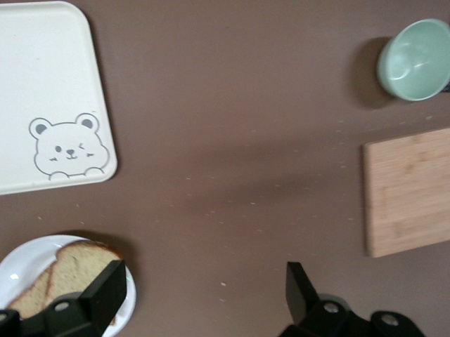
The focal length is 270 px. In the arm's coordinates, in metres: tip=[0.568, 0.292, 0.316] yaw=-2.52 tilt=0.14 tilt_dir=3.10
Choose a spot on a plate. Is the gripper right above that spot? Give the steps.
Plate: pixel (29, 260)
Where the gripper would land: (198, 167)
Offset right in the picture: about -0.288 m
Offset up in the picture: about -0.143 m
Picture right, in the arm's axes = (cos(yaw), sin(yaw)) = (cos(-2.52), sin(-2.52)) = (-0.813, -0.582)
Picture up, in the arm's axes = (-sin(yaw), cos(yaw)) = (0.582, -0.813)
Move = offset right * picture right + offset up * picture up = -0.288 * (-0.813, -0.582) + (-0.143) * (0.582, -0.813) = (0.151, 0.284) m
Target = tip + move = (0.568, 0.292) + (0.151, 0.284) = (0.719, 0.576) m
Length of the move = sqrt(0.151^2 + 0.284^2) = 0.322 m
Lined up (within 0.02 m)? 0.322 >= 0.02, so no
